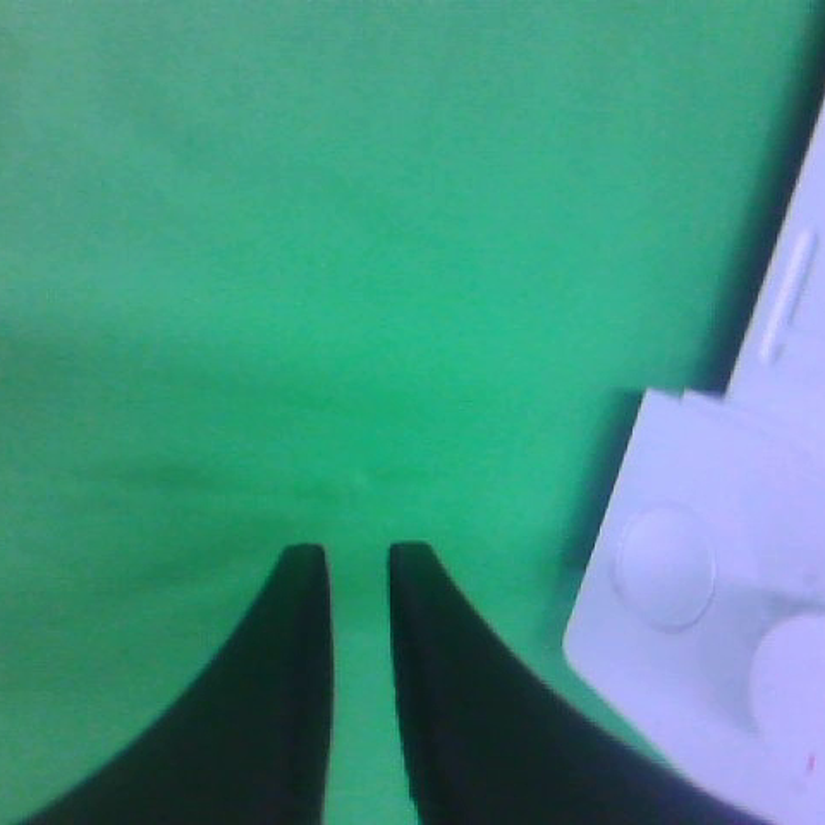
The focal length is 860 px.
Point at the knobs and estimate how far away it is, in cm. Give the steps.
Location: (667, 569)
Edge pixels: (630, 531), (705, 606)
Span in the image = sqrt((705 - 630)^2 + (606 - 531)^2) = 106 px
Real span ≈ 3.1 cm
Distance = focal length * real span / span in the image = 860 * 3.1 / 106 = 25.2 cm
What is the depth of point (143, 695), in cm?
24.3
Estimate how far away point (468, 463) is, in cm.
27.1
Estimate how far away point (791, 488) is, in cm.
22.0
